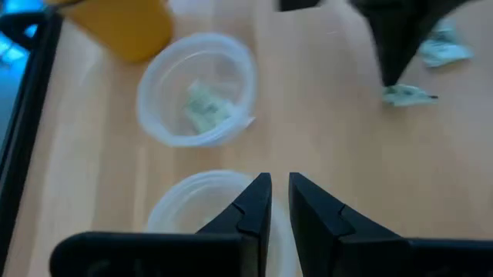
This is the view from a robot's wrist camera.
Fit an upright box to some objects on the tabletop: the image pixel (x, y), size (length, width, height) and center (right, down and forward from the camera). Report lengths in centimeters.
- clear plastic container: [226, 66]; [10.7, 10.2, 4.8]; [-3.9, -3.8, 23.3] cm

